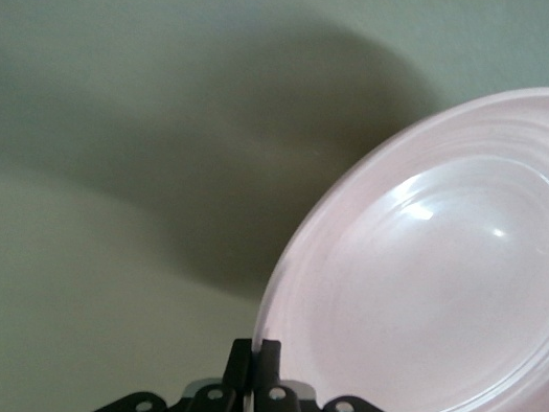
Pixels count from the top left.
Guess how far the spot at pixel (436, 9) is from the lens. Answer in a sentence.
Answer:
Along the camera's viewing axis, the spot at pixel (436, 9) is 23.8 cm out.
Is there a pink plate in this image?
Answer:
yes
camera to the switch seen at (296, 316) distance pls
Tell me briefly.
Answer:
I can't spot any switch.
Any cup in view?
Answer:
no
